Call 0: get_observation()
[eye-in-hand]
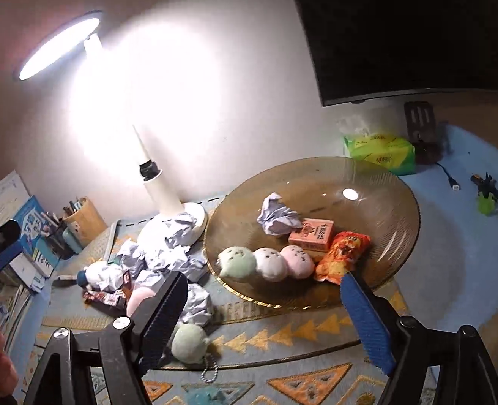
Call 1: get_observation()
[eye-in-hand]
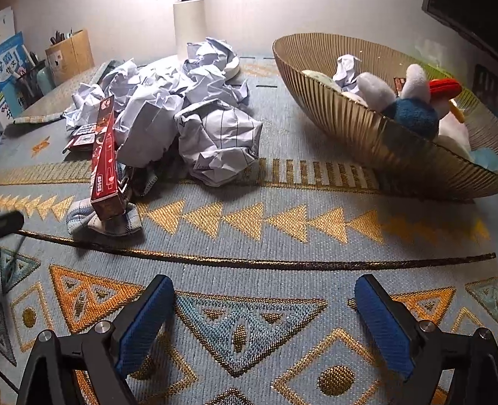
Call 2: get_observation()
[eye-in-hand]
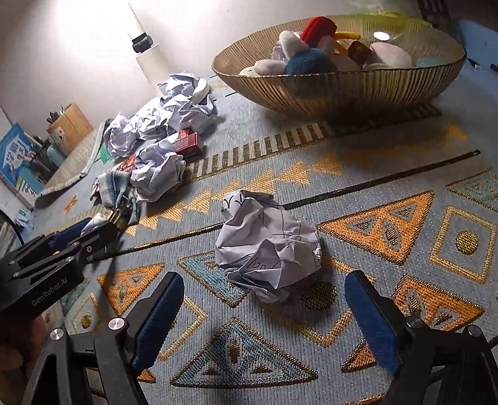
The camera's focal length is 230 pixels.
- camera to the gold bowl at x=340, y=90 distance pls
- Around 5.0 inches
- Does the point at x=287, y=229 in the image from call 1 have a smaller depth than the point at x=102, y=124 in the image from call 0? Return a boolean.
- True
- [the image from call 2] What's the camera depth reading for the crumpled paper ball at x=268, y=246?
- Around 4.2 inches
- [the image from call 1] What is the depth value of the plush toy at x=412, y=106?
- Around 3.6 inches
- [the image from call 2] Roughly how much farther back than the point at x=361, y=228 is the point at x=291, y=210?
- Around 1.1 inches
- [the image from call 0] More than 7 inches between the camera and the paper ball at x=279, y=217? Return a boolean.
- True
